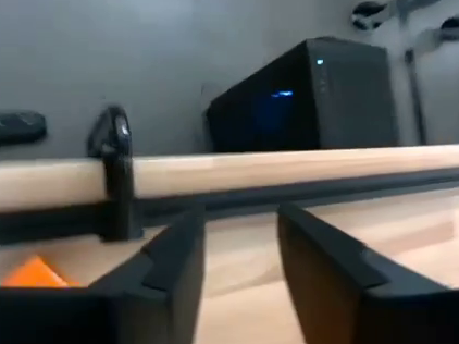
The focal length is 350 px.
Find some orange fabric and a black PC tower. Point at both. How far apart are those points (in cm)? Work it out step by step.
Orange fabric: at (34, 275), depth ~ 18.1 cm
Black PC tower: at (312, 102), depth ~ 68.2 cm
Difference across the image ~ 33.2 cm
Depth difference = 68.2 - 18.1 = 50.1 cm
Straight-line distance = sqrt(difference across the image**2 + depth difference**2) = sqrt(33.2**2 + 50.1**2) = 60.1 cm
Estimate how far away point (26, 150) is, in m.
0.226
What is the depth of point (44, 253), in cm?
19.5
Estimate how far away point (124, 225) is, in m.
0.189
